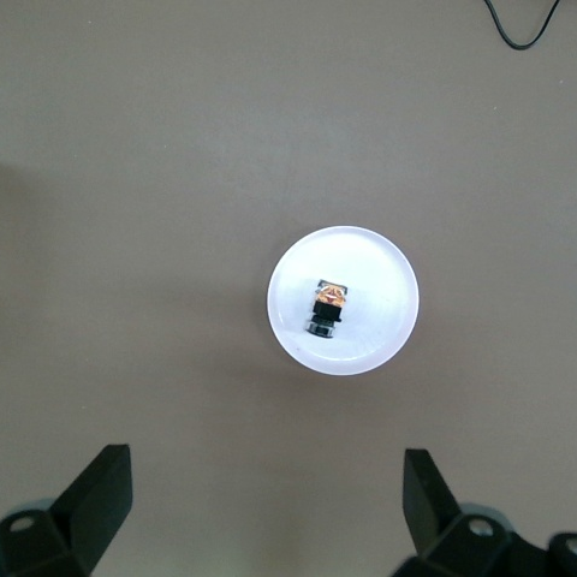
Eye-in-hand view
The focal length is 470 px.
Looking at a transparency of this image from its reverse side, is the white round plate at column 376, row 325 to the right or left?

Left

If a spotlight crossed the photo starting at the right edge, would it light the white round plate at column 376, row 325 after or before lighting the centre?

Before

